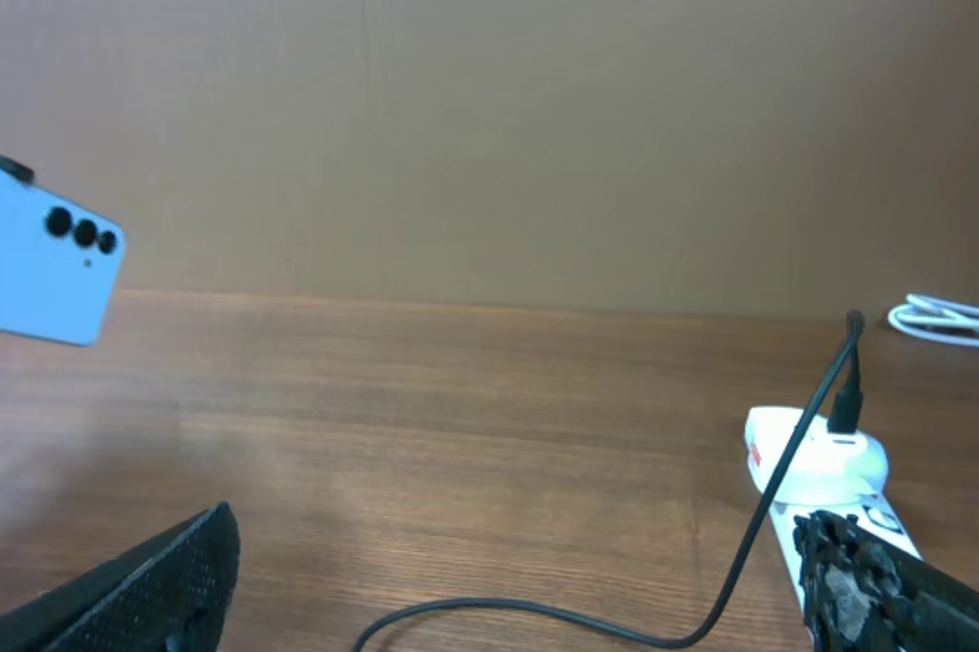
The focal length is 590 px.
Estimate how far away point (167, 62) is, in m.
0.573
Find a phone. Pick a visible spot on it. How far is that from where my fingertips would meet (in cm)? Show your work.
Where the fingertips would meet: pixel (520, 540), depth: about 9.5 cm
Phone: pixel (33, 247), depth: about 27.6 cm
Forward = object depth - fingertip depth = 27.6 - 9.5 = 18.1 cm
Right of the fingertips: about -23.1 cm
Down from the fingertips: about -7.1 cm
Straight-line distance = sqrt(forward^2 + right^2 + down^2) = sqrt(18.1^2 + (-23.1)^2 + (-7.1)^2) = 30.2 cm
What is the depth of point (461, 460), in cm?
40.7
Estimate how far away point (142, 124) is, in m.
0.602
